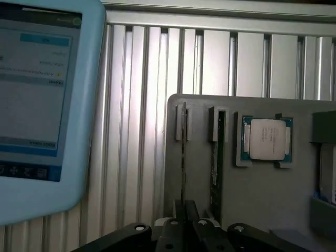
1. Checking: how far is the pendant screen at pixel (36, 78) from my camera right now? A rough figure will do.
20cm
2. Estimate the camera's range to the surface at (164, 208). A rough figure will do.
22cm
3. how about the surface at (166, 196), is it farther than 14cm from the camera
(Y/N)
Y
